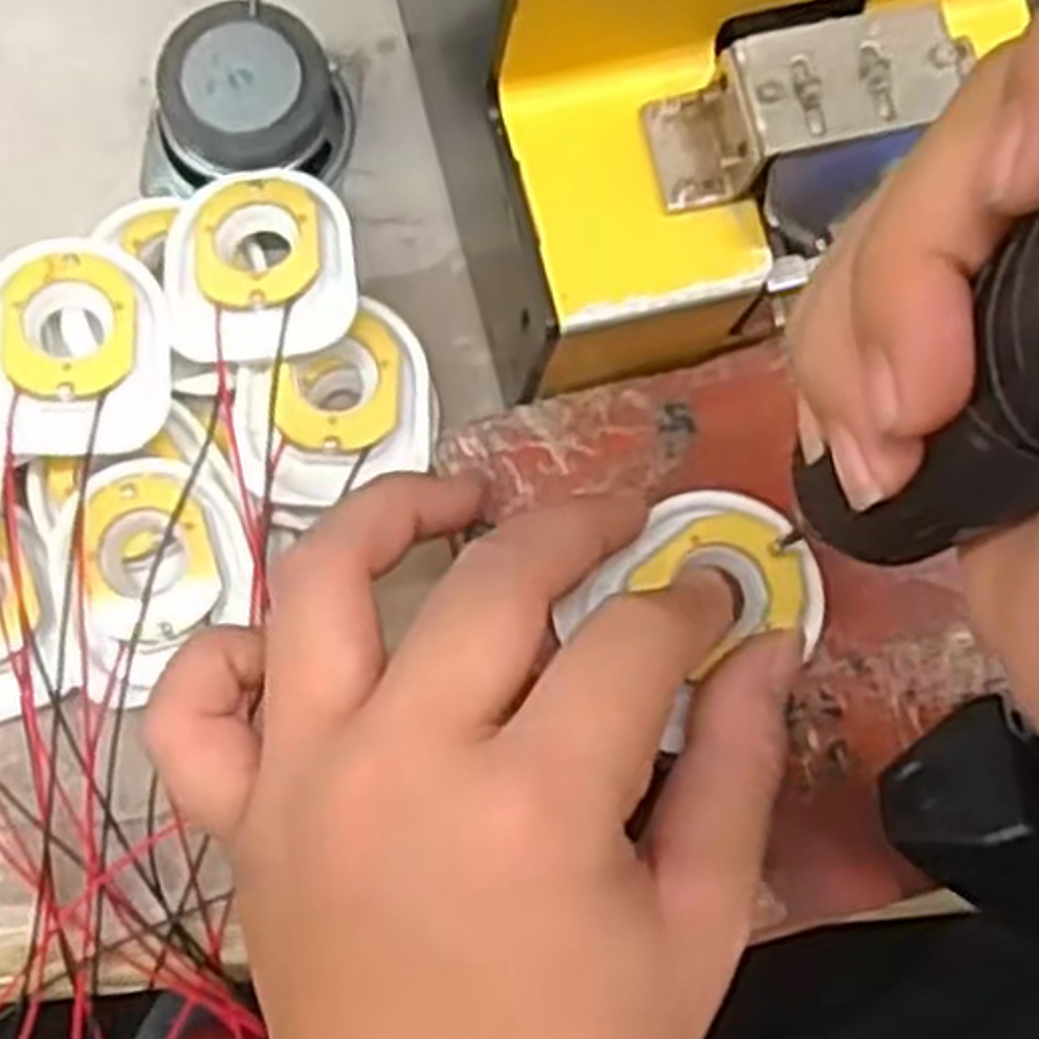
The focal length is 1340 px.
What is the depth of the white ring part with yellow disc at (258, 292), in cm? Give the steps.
Opposite edges: (163, 267), (356, 267)
True span ≈ 5.0 cm
Span in the image = 356 − 163 = 193 px
Distance from the camera = focal length × true span / span in the image = 1340 × 5.0 / 193 = 34.7 cm
